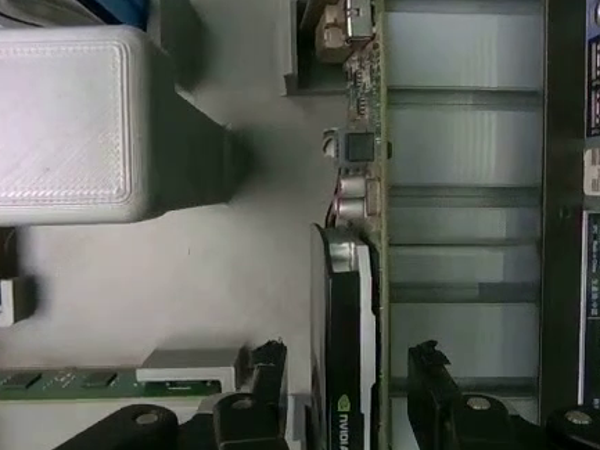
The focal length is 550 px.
Judging by eye, the graphics card located at <347, 315> is 14.3 cm from the camera.
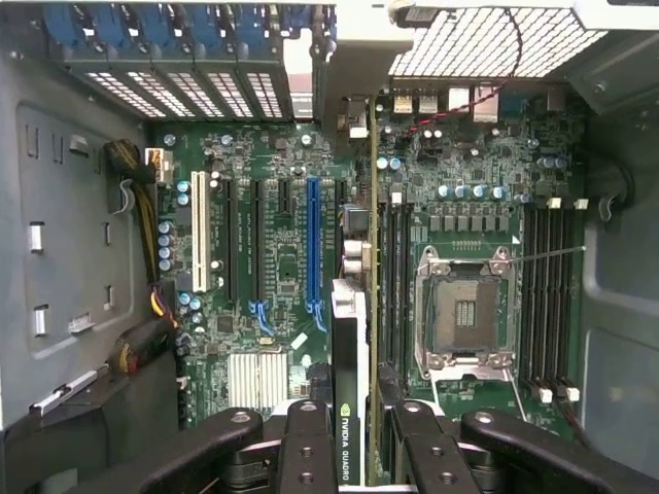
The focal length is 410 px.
Judging by eye, point <652, 228> is 25.1 cm from the camera.
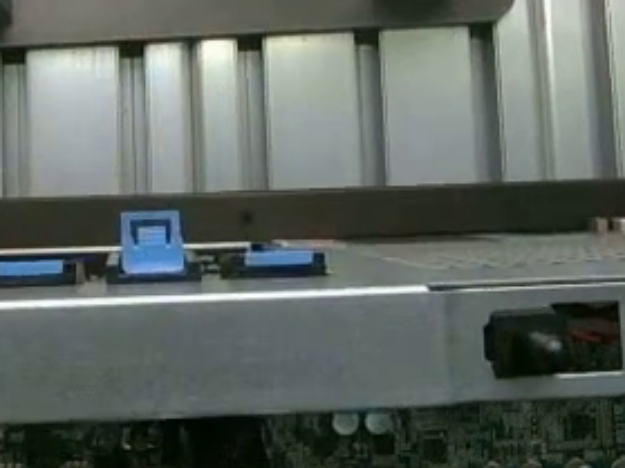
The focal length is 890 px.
Judging by eye, point <449, 1> is 30.4 cm from the camera.
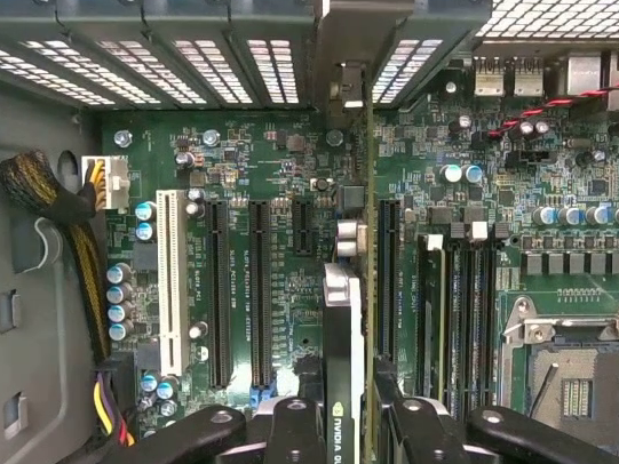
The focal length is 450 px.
Judging by eye, point <53, 160> is 18.7 cm from the camera.
